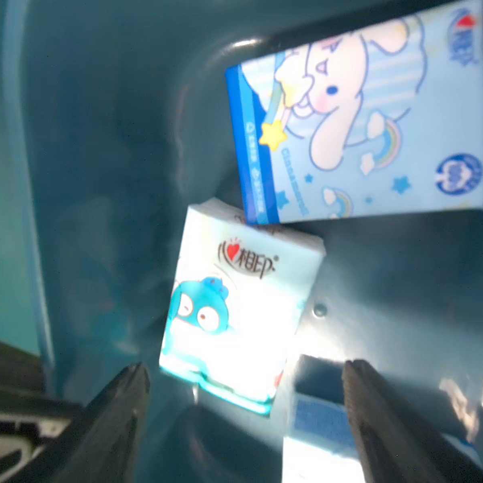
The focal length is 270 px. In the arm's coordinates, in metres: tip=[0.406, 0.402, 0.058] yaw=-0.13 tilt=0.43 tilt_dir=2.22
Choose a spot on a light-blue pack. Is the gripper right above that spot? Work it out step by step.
Light-blue pack: pixel (362, 111)
Spot straight below the gripper: (259, 376)
Error right in the image: about 0.029 m
Error up in the image: about 0.086 m
Image right, in the arm's axes = (cos(yaw), sin(yaw)) = (cos(-0.13), sin(-0.13)) = (0.992, -0.130)
Image up, in the arm's axes = (-sin(yaw), cos(yaw)) = (0.130, 0.992)
Move = error right * image right + error up * image up = 0.029 * (0.992, -0.130) + 0.086 * (0.130, 0.992) = (0.040, 0.082) m
New position = tip + move = (0.406, 0.402) + (0.040, 0.082) = (0.446, 0.484) m
Distance to move = sqrt(0.040^2 + 0.082^2) = 0.091 m
Lined up (within 0.02 m)? 0.091 >= 0.02, so no
